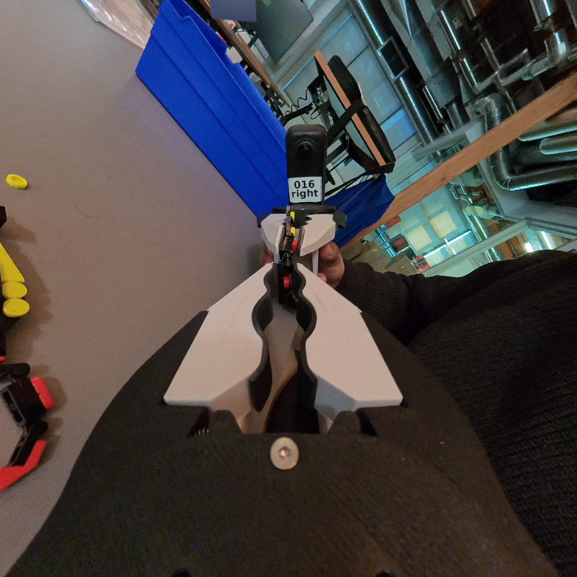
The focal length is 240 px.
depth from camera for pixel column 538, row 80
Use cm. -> Close to 265.2 centimetres.
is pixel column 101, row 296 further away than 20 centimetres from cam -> No.
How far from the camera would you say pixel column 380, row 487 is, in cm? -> It's roughly 4.5 centimetres from the lens.
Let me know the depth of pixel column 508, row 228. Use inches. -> Estimated at 127.4 inches.
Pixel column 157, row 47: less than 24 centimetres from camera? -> No.
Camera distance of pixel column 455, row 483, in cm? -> About 4.9 centimetres from the camera.
